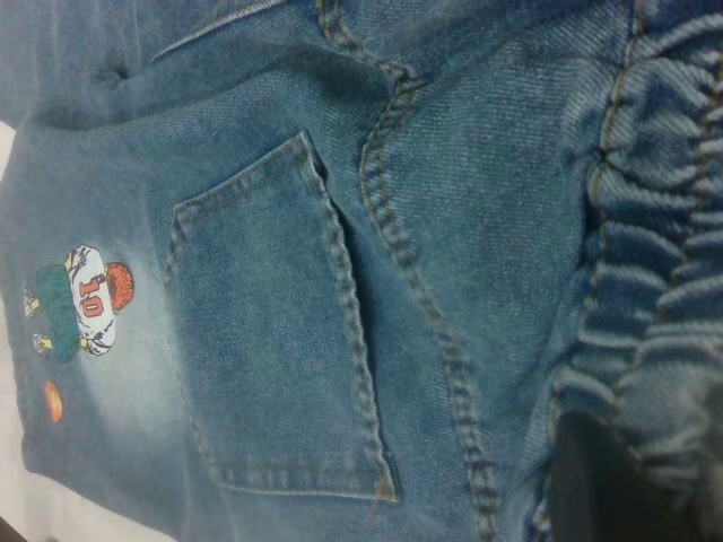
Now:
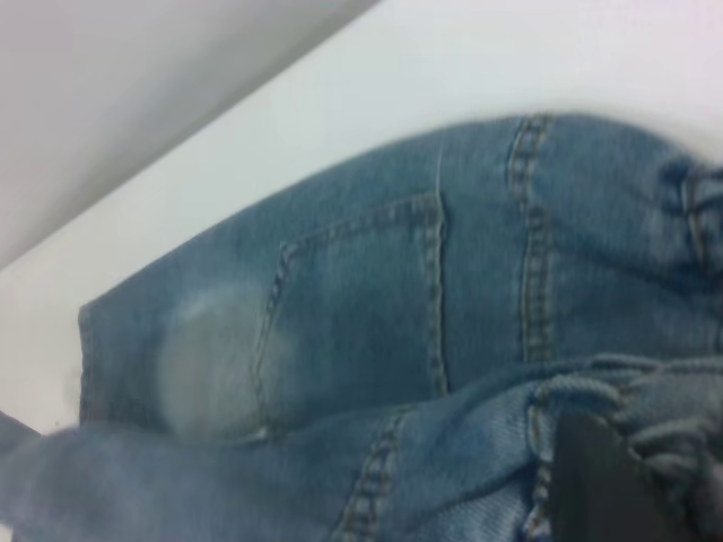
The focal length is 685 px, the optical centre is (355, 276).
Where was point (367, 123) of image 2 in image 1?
out of view
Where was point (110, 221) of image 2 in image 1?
out of view
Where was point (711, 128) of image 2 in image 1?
out of view
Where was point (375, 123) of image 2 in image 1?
out of view
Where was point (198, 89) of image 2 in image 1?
out of view
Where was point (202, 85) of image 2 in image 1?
out of view
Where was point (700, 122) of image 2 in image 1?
out of view
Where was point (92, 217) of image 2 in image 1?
out of view
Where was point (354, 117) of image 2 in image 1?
out of view
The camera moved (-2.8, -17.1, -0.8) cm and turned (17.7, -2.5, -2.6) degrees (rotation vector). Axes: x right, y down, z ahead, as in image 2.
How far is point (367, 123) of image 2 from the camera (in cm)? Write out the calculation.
Same point in image 1: out of view, so can't triangulate
Depth ≈ 33.8 cm
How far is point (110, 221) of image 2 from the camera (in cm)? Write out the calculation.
Same point in image 1: out of view, so can't triangulate
Depth ≈ 56.3 cm
